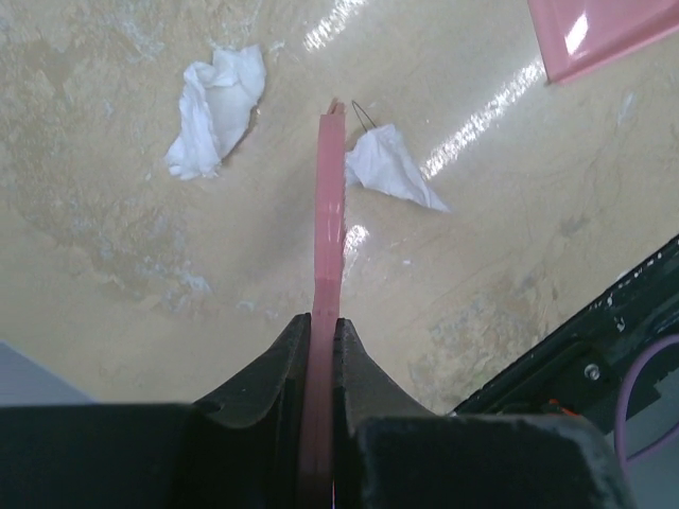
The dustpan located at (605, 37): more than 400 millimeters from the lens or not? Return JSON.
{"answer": false}
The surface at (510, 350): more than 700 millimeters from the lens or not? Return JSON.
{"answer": false}
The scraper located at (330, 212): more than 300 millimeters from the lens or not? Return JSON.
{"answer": false}
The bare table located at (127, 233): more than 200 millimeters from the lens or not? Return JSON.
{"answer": true}
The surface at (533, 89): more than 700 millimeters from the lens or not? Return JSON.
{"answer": false}
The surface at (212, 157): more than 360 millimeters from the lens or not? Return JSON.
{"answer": false}
